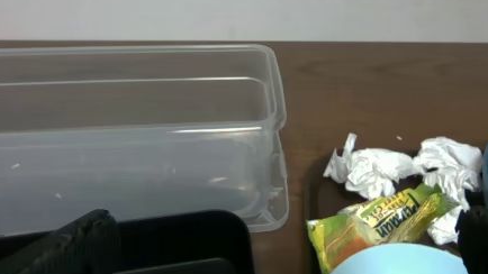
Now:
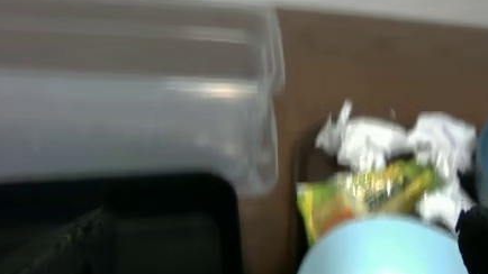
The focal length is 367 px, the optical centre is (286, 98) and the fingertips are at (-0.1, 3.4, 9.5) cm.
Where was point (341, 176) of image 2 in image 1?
[351, 205]
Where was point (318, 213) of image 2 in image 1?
[331, 245]
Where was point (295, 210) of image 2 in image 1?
[307, 243]
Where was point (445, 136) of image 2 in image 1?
[451, 157]
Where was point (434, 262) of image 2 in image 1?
out of view
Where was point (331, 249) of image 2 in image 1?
out of view
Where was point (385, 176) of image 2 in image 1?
[394, 201]
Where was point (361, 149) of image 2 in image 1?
[369, 175]
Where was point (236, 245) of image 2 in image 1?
out of view
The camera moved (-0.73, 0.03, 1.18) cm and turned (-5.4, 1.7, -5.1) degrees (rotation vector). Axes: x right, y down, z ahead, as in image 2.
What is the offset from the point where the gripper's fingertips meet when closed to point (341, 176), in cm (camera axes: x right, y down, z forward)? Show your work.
In image 1: (351, 205)
Lens distortion: small
Without the rotation = (351, 205) rotated by (5.4, -1.7, 5.1) degrees = (330, 173)
Disparity in x = 330 - 341 = -11 px
Pixels from centre = 330 - 286 = 44 px
Depth = (focal length * move right - pixels from centre * move ahead) / disparity = (367 * (-0.73) - 44 * 1.18) / (-11) = (-267.91 - 51.92) / (-11) = -319.83 / (-11) = 29.1 cm
Right of the camera = (x - centre x) * depth / focal length = (341 - 286) * 29.1 / 367 = 4.4 cm
Down from the camera = (y - centre y) * depth / focal length = (176 - 98) * 29.1 / 367 = 6.2 cm
Offset = (right, down, depth) - fingertips = (4.4, 6.2, 29.1) - (-0.1, 3.4, 9.5) = (4.5, 2.8, 19.6) cm
Would closing now pinch that exact spot? no
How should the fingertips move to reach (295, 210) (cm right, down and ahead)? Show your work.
In image 1: (307, 243)
Lens distortion: small
Without the rotation = (307, 243) rotated by (5.4, -1.7, 5.1) degrees = (285, 205)
Disparity in x = 285 - 295 = -10 px
Pixels from centre = 285 - 286 = -1 px
Depth = (focal length * move right - pixels from centre * move ahead) / disparity = (367 * (-0.73) - (-1) * 1.18) / (-10) = (-267.91 - (-1.18)) / (-10) = -266.73 / (-10) = 26.7 cm
Right of the camera = (x - centre x) * depth / focal length = (295 - 286) * 26.7 / 367 = 0.7 cm
Down from the camera = (y - centre y) * depth / focal length = (210 - 98) * 26.7 / 367 = 8.1 cm
Offset = (right, down, depth) - fingertips = (0.7, 8.1, 26.7) - (-0.1, 3.4, 9.5) = (0.8, 4.7, 17.2) cm
Would closing now pinch that exact spot? no
